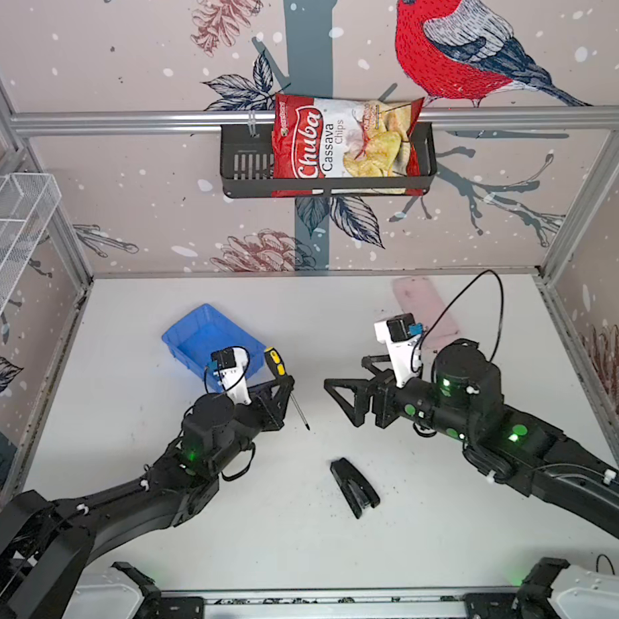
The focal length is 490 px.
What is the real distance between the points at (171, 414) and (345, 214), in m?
0.601
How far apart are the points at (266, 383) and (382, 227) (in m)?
0.591
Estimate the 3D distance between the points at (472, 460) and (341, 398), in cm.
18.9
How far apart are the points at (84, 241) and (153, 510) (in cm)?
82.6
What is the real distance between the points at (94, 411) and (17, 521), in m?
0.558
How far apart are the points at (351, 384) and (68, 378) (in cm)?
69.3
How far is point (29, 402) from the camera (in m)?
1.045
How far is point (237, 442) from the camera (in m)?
0.713
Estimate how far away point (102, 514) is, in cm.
50.0
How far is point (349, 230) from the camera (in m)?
1.193
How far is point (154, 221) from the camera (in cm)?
115.7
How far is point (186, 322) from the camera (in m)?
1.078
